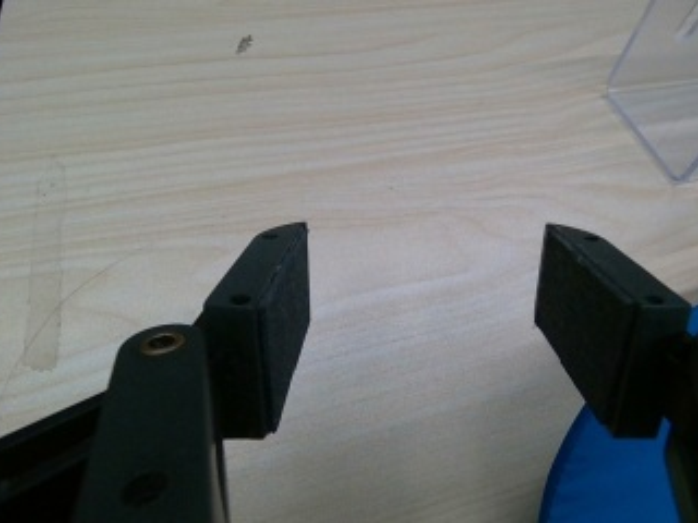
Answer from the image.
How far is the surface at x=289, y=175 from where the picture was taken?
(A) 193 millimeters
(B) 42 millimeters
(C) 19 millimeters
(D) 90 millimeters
A
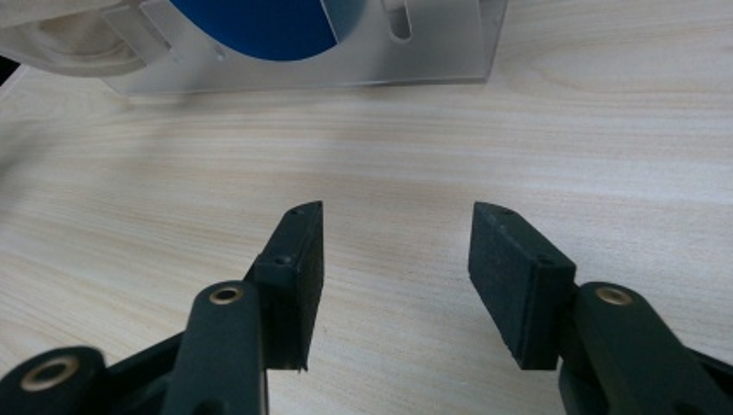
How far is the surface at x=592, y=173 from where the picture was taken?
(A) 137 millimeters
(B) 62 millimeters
A
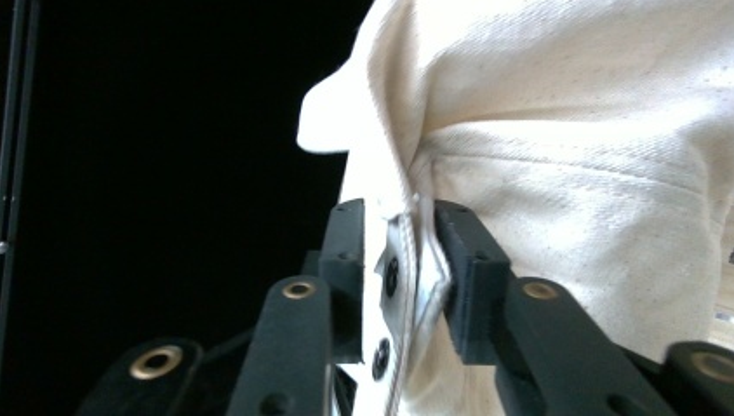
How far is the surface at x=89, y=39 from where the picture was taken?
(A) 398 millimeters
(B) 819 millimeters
B
